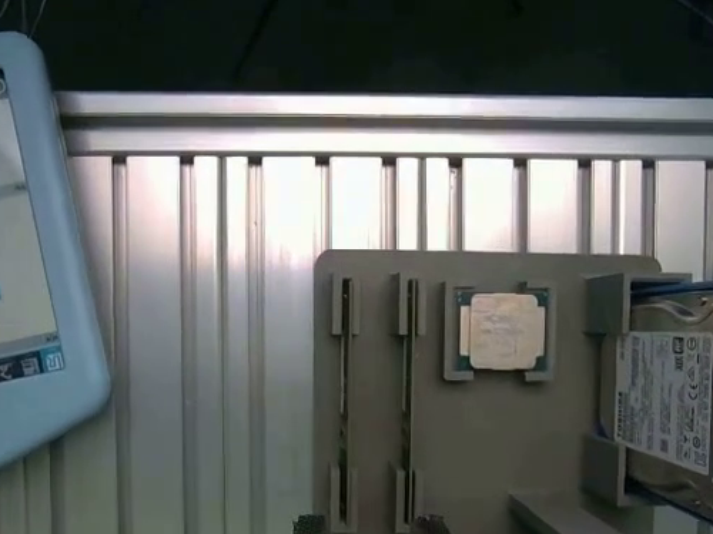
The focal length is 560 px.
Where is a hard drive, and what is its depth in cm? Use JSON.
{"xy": [689, 390], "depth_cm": 25.1}
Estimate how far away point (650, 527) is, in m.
0.341
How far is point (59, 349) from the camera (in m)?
0.298
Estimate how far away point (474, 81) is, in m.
1.143
